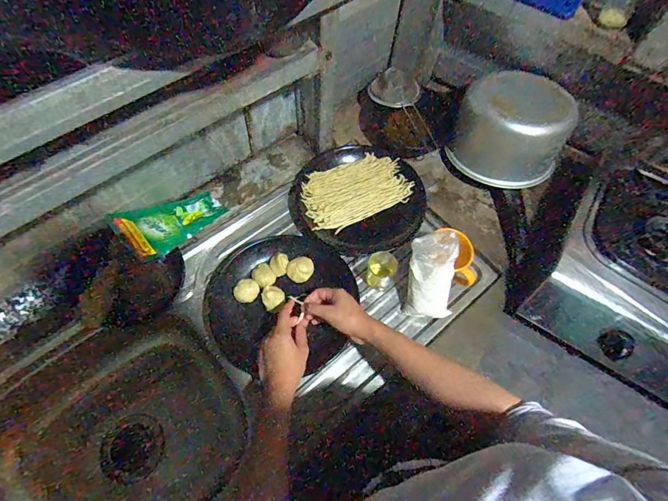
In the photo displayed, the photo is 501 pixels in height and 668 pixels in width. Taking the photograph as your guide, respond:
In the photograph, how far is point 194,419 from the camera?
641mm

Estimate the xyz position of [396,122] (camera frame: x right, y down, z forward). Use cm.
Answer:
(13.7, -28.1, 81.3)

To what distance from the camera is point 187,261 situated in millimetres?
673

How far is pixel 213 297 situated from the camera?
0.675m

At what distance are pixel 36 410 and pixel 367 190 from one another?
27.25 inches

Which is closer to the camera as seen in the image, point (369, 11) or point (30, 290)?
point (30, 290)

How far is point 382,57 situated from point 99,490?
3.120 feet

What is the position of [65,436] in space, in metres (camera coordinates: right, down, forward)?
(-0.442, 0.307, 0.610)

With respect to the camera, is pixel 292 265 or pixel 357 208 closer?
pixel 292 265

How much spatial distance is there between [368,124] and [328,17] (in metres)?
0.226

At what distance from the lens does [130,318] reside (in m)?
0.647

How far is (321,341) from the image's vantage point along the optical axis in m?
0.620

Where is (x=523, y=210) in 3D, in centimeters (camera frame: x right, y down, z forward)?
(36.5, -7.7, 71.1)

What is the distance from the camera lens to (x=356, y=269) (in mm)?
688

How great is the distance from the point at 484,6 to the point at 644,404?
0.726 metres

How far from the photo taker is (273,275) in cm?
66.0

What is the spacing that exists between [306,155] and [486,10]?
41.6cm

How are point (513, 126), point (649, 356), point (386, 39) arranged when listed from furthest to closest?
point (386, 39), point (513, 126), point (649, 356)

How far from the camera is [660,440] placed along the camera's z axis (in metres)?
0.599

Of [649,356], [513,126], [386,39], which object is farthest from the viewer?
[386,39]

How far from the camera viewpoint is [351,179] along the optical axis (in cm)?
77.1

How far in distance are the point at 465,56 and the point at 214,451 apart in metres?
0.841
